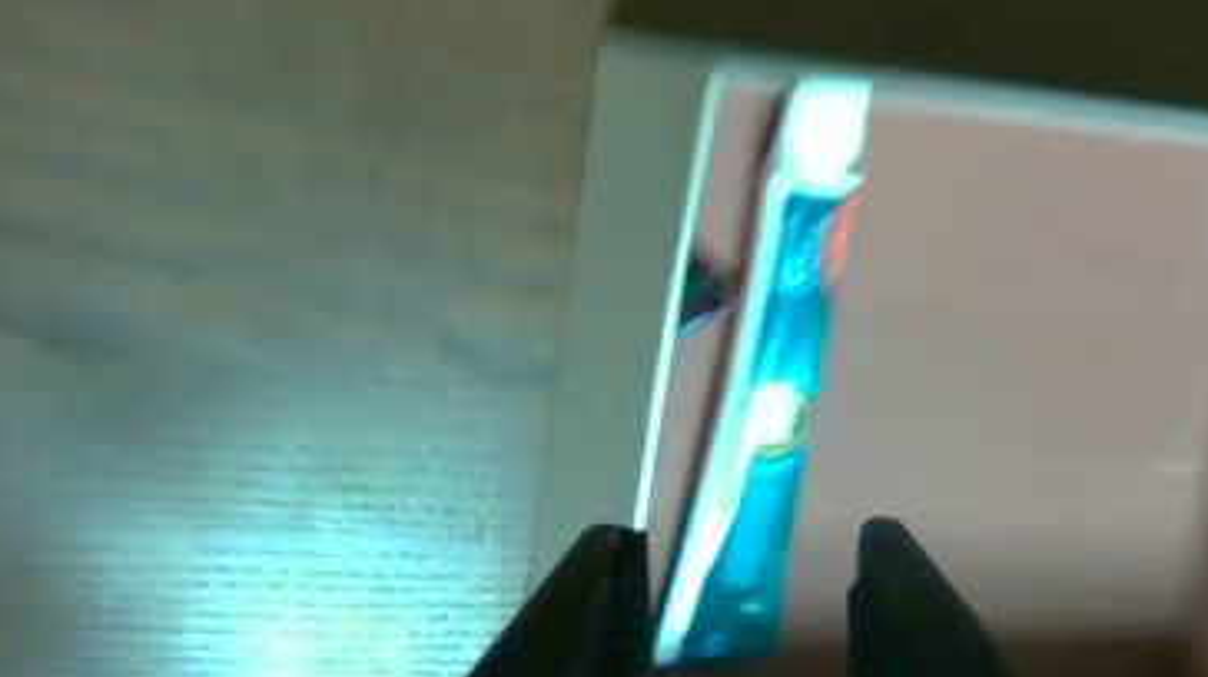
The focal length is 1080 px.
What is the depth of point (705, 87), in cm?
15.9
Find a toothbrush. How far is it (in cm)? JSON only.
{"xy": [718, 622], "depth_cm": 25.8}
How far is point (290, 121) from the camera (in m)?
0.227
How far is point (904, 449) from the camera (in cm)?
28.1
